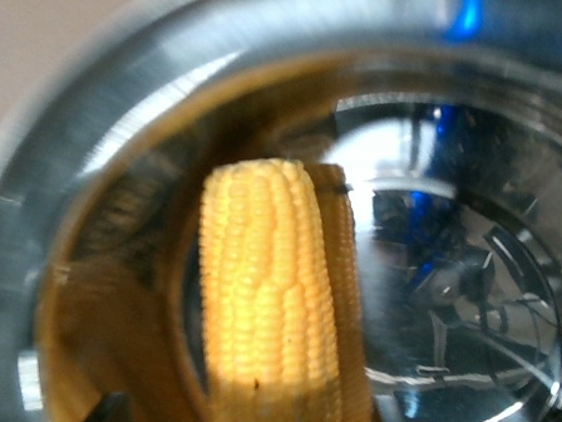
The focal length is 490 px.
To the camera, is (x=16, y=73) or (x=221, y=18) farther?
(x=16, y=73)

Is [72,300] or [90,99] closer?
[90,99]

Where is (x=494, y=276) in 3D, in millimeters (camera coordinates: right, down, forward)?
(97, 30, 216)

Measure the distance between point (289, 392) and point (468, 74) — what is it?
13.3 cm

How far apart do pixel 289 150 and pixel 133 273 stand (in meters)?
0.08

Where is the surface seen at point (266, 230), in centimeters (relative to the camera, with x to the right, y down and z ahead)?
(-0.4, 0.6, 13.8)

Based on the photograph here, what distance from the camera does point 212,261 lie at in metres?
0.14

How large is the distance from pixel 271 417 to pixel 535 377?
149 mm

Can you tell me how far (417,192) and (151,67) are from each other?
13.1cm

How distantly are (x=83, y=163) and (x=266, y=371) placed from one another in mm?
83

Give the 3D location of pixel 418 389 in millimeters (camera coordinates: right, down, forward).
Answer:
(69, 90, 238)

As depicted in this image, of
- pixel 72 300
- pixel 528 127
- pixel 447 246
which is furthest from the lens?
pixel 447 246

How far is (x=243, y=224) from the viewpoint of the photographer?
0.14 m

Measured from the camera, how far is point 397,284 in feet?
0.76

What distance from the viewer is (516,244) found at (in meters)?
0.21

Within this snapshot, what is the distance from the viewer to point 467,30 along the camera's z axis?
12.1 centimetres

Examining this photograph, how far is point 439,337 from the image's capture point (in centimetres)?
23.0

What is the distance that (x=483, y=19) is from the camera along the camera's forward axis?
0.395 feet

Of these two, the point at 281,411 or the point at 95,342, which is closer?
the point at 281,411

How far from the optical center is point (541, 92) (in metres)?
0.18

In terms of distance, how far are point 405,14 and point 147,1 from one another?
0.16 m

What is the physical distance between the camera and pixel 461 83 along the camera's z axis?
0.19 metres

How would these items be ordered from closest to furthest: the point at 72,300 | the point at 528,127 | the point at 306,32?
the point at 306,32
the point at 72,300
the point at 528,127
